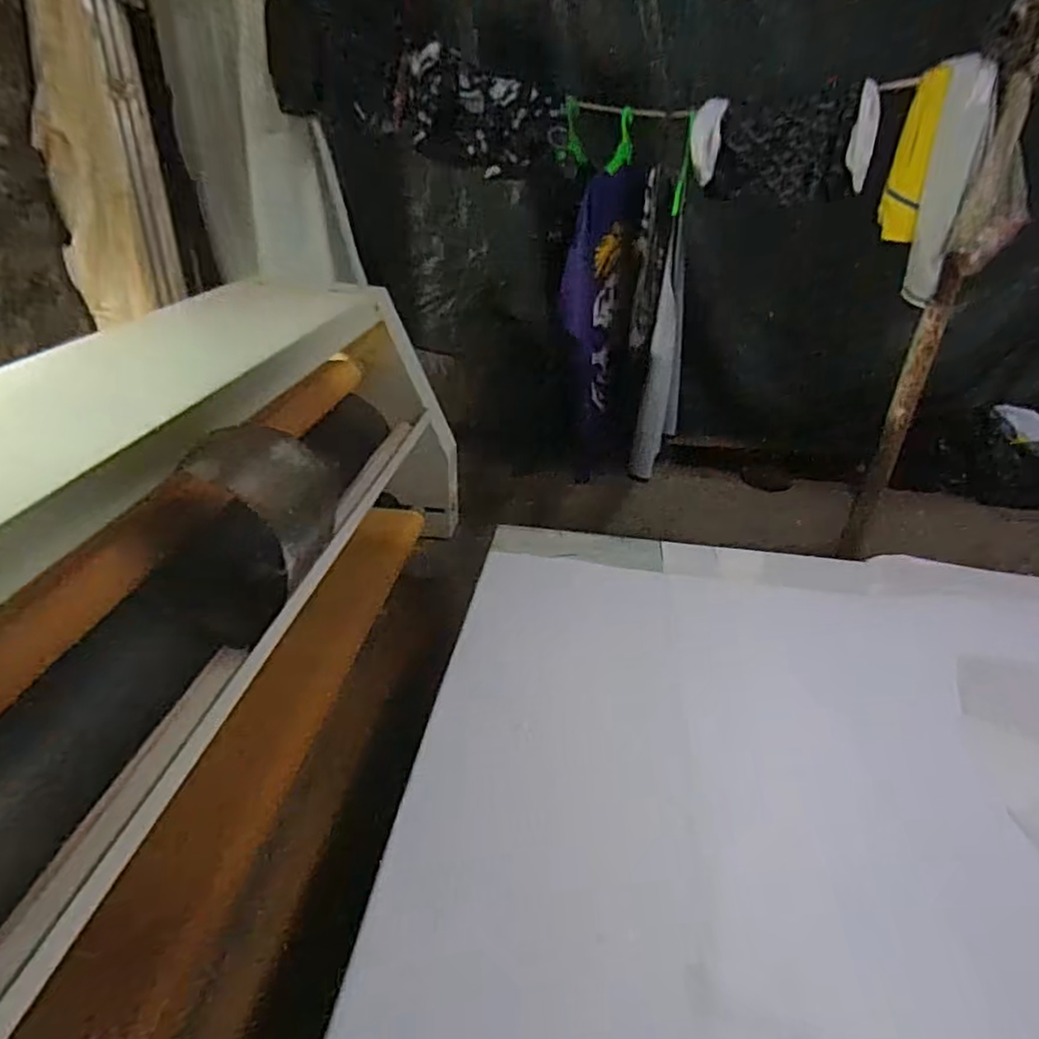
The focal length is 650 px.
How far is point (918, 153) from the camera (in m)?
1.40
